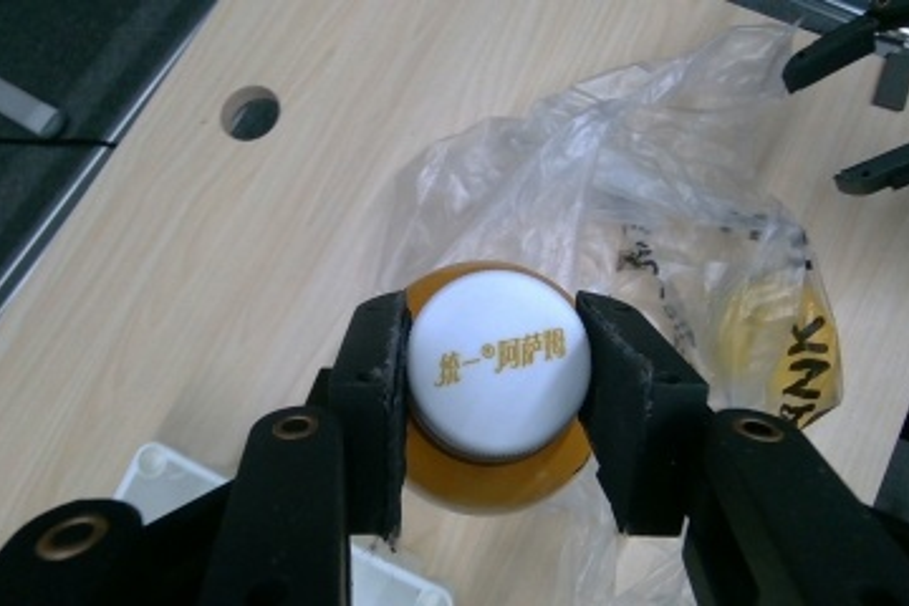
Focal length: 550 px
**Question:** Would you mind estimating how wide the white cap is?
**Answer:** Approximately 0.030 m.

